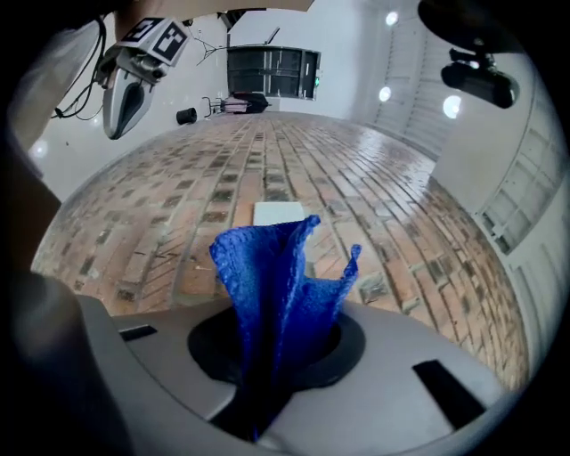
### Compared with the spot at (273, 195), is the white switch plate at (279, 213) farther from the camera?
No.

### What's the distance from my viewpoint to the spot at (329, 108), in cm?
Approximately 307.2 cm.

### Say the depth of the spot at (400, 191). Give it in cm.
Approximately 36.3 cm.

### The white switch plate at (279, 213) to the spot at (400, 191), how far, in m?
Approximately 0.428 m.

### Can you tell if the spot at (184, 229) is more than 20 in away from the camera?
No.

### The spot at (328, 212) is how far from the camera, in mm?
Approximately 261 mm.

